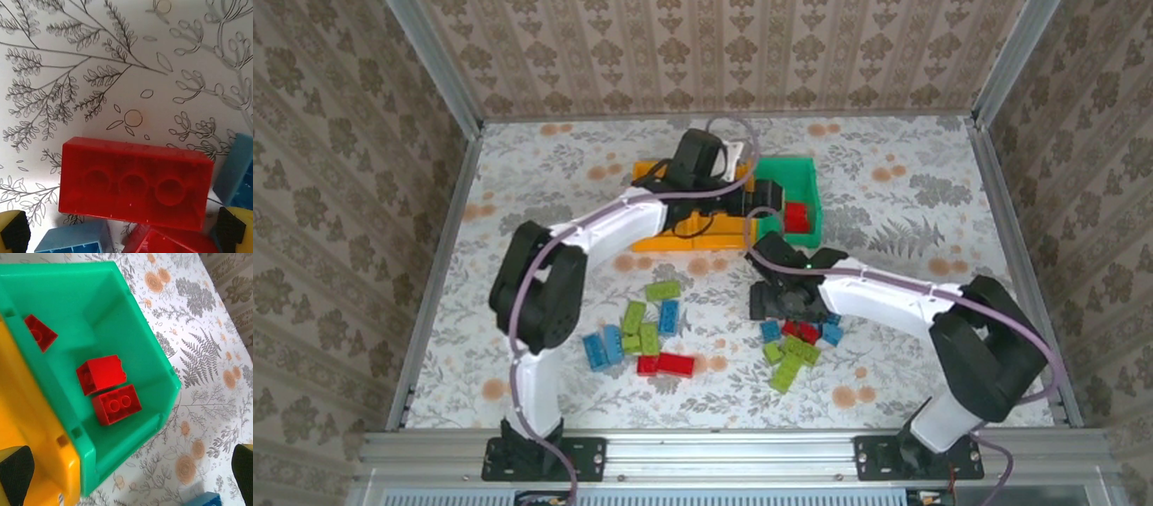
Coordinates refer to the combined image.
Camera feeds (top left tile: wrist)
Q1. What's the depth to the point at (5,8)?
A1. 4.6 inches

Q2. Camera-to-upside-down red lego at (134,180) range?
A2. 4.2 inches

Q3. What depth does the camera see the point at (89,95) at?
A3. 4.8 inches

Q4. Find the depth of the point at (200,64).
A4. 4.6 inches

